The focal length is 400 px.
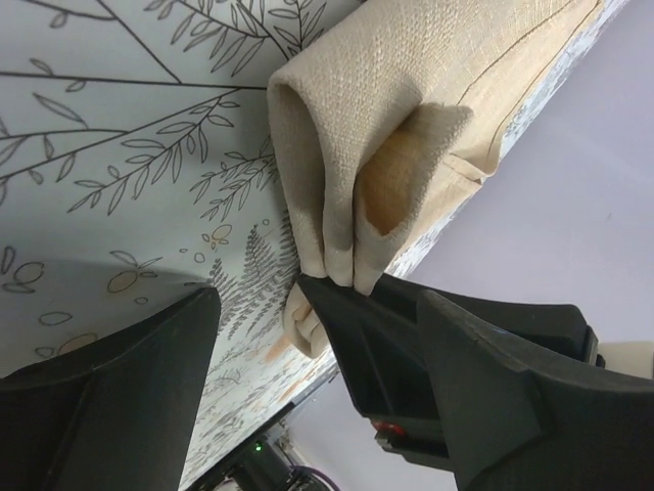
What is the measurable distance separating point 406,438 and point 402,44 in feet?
0.58

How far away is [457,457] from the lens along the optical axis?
104mm

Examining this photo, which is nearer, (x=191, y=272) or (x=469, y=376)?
(x=469, y=376)

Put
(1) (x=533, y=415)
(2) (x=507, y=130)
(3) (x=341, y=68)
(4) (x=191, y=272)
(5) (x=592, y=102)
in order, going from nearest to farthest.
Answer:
(1) (x=533, y=415) → (3) (x=341, y=68) → (4) (x=191, y=272) → (2) (x=507, y=130) → (5) (x=592, y=102)

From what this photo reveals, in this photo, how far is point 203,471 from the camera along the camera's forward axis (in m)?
0.42

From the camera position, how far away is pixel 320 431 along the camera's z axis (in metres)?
0.82

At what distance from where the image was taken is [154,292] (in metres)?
0.12

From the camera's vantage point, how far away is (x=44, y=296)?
0.297 ft

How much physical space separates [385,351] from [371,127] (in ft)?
0.39

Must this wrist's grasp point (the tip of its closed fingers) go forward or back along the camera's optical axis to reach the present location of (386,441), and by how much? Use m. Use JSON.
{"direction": "forward", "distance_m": 0.050}

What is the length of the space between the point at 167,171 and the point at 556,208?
587 mm

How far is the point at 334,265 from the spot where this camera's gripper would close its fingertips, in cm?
2.3

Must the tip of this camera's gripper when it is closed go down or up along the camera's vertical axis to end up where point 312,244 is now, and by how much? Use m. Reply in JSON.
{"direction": "up", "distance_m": 0.020}

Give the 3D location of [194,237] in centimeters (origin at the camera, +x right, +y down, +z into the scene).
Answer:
(-3.7, -0.3, 12.0)

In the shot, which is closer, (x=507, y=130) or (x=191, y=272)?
(x=191, y=272)

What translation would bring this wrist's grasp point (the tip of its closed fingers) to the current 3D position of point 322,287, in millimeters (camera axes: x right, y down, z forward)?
(3, 1, 45)

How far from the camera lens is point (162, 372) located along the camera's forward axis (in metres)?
0.10

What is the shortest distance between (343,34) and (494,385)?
85 millimetres

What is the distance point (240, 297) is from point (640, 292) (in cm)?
57.5

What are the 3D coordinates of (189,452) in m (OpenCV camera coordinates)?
(-0.101, 0.158, 0.310)

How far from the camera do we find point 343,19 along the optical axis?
3.91 inches

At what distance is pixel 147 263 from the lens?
4.37 inches

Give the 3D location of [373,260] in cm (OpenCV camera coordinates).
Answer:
(2.0, 0.4, 14.9)

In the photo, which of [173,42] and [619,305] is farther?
[619,305]

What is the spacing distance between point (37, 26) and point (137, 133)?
0.03 m

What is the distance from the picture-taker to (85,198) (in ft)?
0.27

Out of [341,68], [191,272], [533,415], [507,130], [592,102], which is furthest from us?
[592,102]
